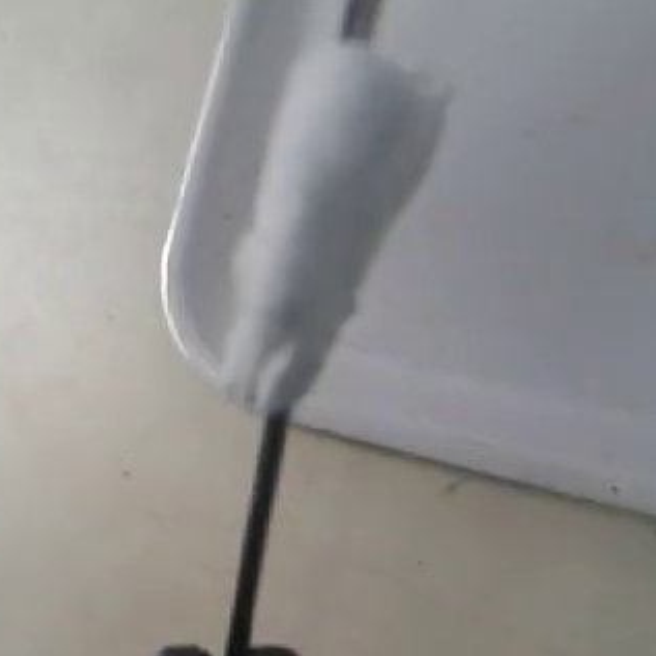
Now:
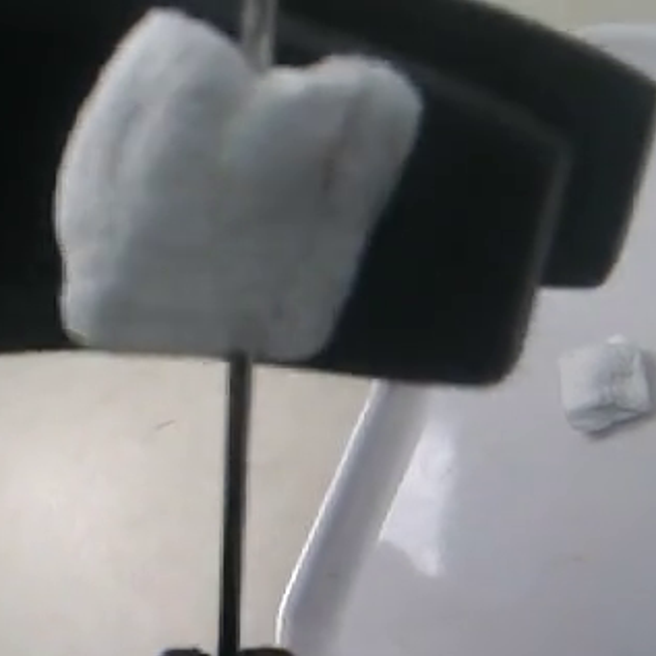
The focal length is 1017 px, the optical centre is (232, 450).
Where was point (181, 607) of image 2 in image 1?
[26, 287]
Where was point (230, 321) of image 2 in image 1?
moved
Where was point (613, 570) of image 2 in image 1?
[631, 122]
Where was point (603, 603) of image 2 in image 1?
[618, 173]
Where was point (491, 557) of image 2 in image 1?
[451, 138]
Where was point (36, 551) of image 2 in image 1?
out of view
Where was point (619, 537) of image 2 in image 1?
[637, 71]
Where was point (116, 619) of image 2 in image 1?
out of view
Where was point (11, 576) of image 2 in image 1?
out of view
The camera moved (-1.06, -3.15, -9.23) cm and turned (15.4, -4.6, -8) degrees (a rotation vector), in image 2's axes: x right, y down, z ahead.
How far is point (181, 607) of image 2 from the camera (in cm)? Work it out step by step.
Match in image 1: (26, 287)
Lens distortion: small
With the camera's turn undone = (26, 287) rotated by (-15.4, 4.6, 8) degrees = (117, 541)
Disparity in y = 541 − 607 = -66 px
Pixels from centre = 541 − 450 = 91 px
Depth = (focal length × move down − pixels from centre × move ahead) ÷ disparity = (1017 × (-3.15) − 91 × (-9.23)) ÷ (-66) = (-3203.55 − (-839.93)) ÷ (-66) = -2363.62 ÷ (-66) = 35.8 cm
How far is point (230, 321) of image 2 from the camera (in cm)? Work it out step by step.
Match in image 1: it moved, so can't triangulate
Estimated depth ≈ 9.1 cm
